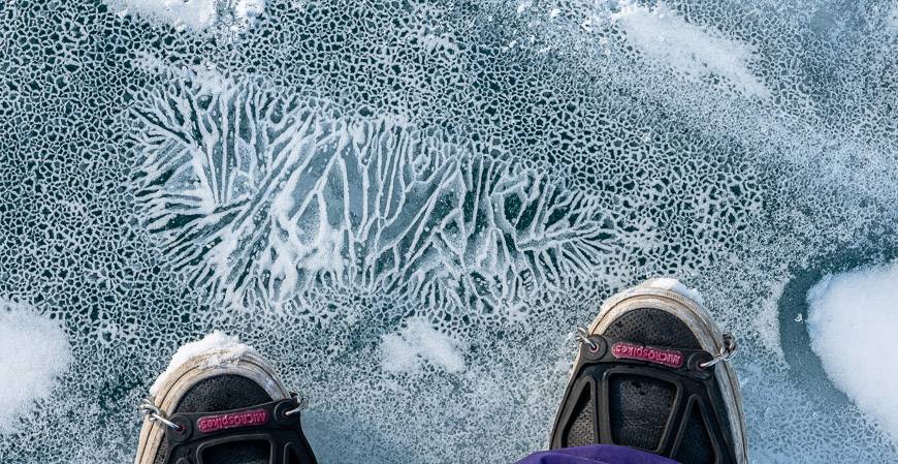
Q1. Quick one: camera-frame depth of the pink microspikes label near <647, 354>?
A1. approx. 0.629 m

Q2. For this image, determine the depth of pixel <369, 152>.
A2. approx. 0.661 m

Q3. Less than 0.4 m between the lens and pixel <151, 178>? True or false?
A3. false

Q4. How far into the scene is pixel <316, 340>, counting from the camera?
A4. approx. 0.656 m

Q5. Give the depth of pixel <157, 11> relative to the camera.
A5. approx. 0.668 m

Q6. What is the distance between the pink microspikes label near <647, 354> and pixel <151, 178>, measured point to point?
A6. approx. 0.340 m

